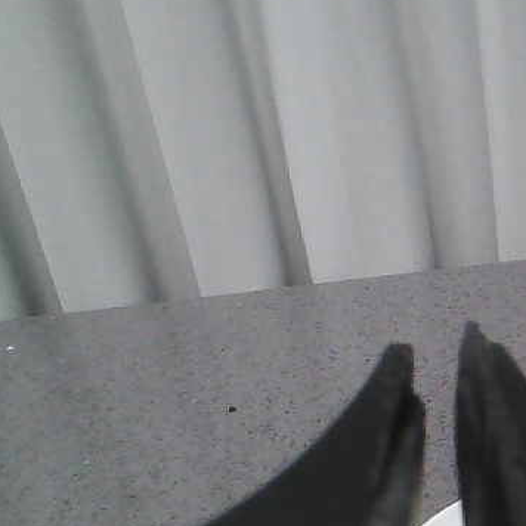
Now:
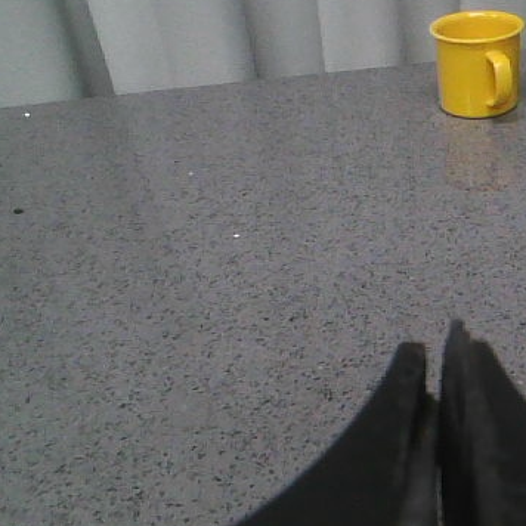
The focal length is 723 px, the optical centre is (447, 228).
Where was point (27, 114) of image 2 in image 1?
[239, 302]
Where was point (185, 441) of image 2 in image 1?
out of view
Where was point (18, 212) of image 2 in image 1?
[232, 409]
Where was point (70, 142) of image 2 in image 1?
[275, 334]
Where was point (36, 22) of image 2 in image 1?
[253, 224]
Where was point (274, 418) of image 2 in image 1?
out of view
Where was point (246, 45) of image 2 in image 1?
[428, 238]
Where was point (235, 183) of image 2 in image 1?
[420, 388]
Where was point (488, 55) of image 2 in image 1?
out of view
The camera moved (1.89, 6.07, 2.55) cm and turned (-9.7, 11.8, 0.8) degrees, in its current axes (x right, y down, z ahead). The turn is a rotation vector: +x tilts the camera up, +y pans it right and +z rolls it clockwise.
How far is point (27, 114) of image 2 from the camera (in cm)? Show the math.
In image 1: (239, 302)
Lens distortion: small
Without the rotation = (239, 302) rotated by (9.7, -11.8, -0.8) degrees = (66, 184)
Parallax in y = 184 - 114 = 70 px
Pixels from centre = 184 - 228 = -44 px
Depth = (focal length × move down - pixels from centre × move ahead) / parallax = (723 × 6.07 - (-44) × 2.55) / 70 = (4388.61 - (-112.2)) / 70 = 4500.81 / 70 = 64.3 cm
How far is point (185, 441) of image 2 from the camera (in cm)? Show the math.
In image 1: out of view, so can't triangulate
Estimated depth ≈ 31.8 cm
